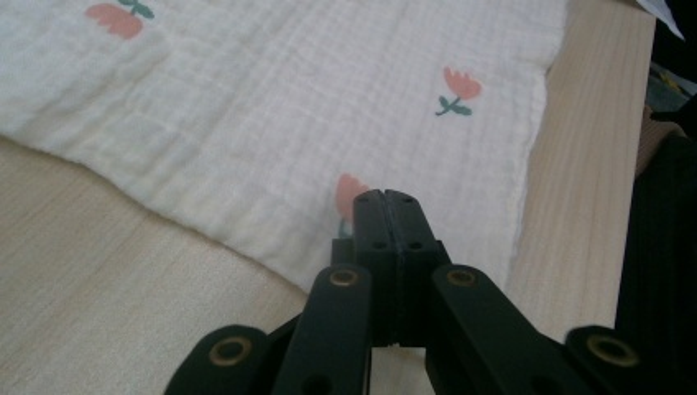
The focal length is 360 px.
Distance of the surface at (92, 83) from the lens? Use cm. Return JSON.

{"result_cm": 11.7}

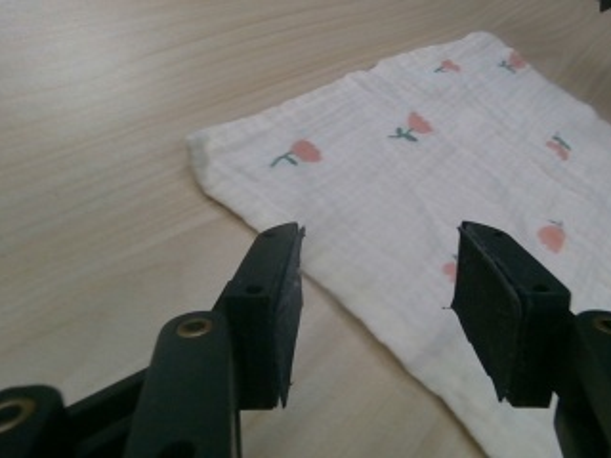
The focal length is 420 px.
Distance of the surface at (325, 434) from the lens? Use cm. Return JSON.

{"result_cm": 14.2}

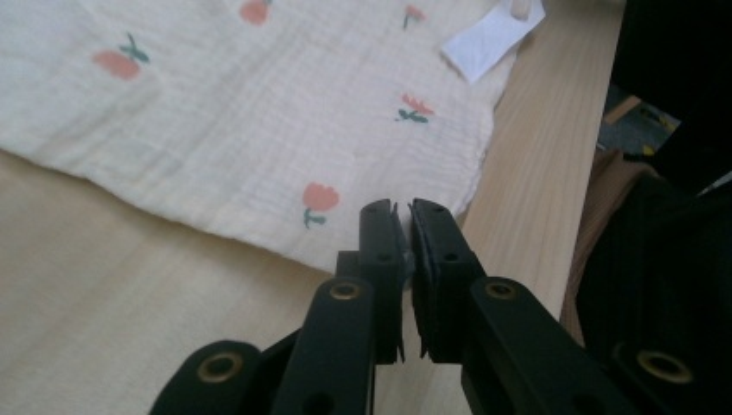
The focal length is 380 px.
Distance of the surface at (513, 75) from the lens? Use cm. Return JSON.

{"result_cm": 23.1}

